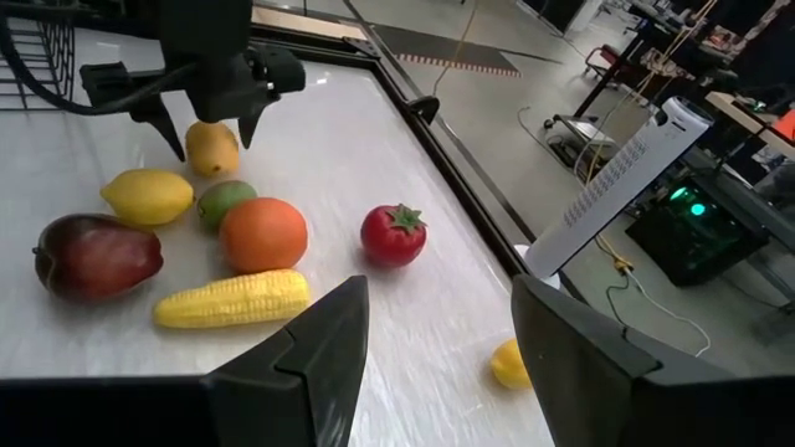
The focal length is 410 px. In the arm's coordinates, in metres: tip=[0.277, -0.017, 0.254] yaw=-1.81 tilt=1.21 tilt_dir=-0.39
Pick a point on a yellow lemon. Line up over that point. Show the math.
Yellow lemon: pixel (147, 196)
Spot straight below the gripper: below the picture
Offset right in the picture ≈ -0.171 m
Offset up in the picture ≈ 0.204 m
Picture right, in the arm's axes = (cos(yaw), sin(yaw)) = (cos(-1.81), sin(-1.81)) = (-0.237, -0.972)
Picture up, in the arm's axes = (-sin(yaw), cos(yaw)) = (0.972, -0.237)
Move = offset right × picture right + offset up × picture up = -0.171 × (-0.237, -0.972) + 0.204 × (0.972, -0.237) = (0.239, 0.118) m
New position = tip + move = (0.277, -0.017) + (0.239, 0.118) = (0.516, 0.101) m
Length of the move = √(0.239² + 0.118²) = 0.267 m
Already lined up (within 0.02 m)? 0.267 ≥ 0.02, so no
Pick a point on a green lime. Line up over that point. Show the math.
Green lime: pixel (225, 203)
Spot straight below the gripper: below the picture
Offset right in the picture ≈ -0.111 m
Offset up in the picture ≈ 0.225 m
Picture right, in the arm's axes = (cos(yaw), sin(yaw)) = (cos(-1.81), sin(-1.81)) = (-0.237, -0.972)
Picture up, in the arm's axes = (-sin(yaw), cos(yaw)) = (0.972, -0.237)
Move = offset right × picture right + offset up × picture up = -0.111 × (-0.237, -0.972) + 0.225 × (0.972, -0.237) = (0.245, 0.055) m
New position = tip + move = (0.277, -0.017) + (0.245, 0.055) = (0.522, 0.038) m
Length of the move = √(0.245² + 0.055²) = 0.251 m
Already lined up (within 0.02 m)? 0.251 ≥ 0.02, so no
